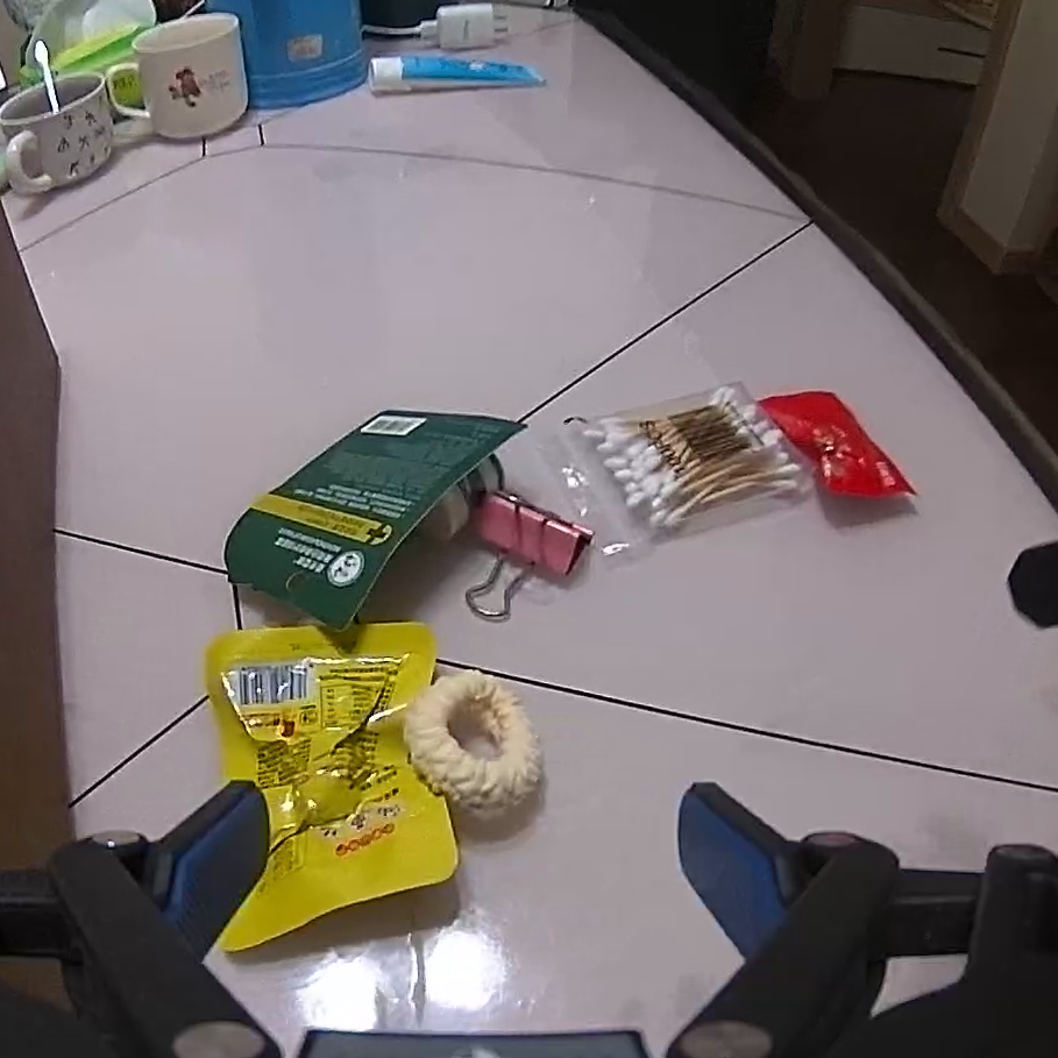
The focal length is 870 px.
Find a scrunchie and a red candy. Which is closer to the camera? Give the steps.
Scrunchie: at (481, 783), depth ≈ 25.0 cm
Red candy: at (817, 421), depth ≈ 36.2 cm
Depths: 25.0 < 36.2
Closer to the camera: scrunchie
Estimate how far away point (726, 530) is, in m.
0.348
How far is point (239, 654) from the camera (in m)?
0.289
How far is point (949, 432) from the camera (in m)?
0.389
